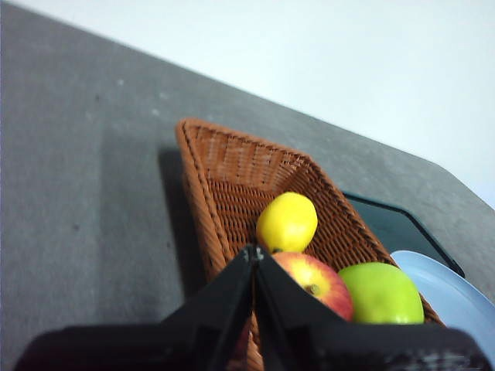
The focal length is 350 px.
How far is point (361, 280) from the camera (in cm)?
26.5
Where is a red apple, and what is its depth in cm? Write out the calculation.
Location: (313, 274)
Edge pixels: (281, 252), (352, 304)
Apparent size = √((352 − 281)² + (304 − 252)²) = 88 px
Physical size ≈ 6.0 cm
Distance from the camera = focal length × physical size ÷ apparent size = 350 × 6.0 ÷ 88 = 23.9 cm
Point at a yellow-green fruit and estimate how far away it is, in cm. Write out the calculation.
Location: (288, 222)
Edge pixels: (256, 222), (317, 221)
Apparent size = √((317 − 256)² + (222 − 221)²) = 61 px
Physical size ≈ 5.9 cm
Distance from the camera = focal length × physical size ÷ apparent size = 350 × 5.9 ÷ 61 = 33.9 cm
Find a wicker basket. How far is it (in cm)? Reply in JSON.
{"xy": [236, 171], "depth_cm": 42.7}
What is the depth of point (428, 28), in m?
0.787
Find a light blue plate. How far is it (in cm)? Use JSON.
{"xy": [462, 308], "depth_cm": 45.2}
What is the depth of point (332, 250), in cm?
37.0
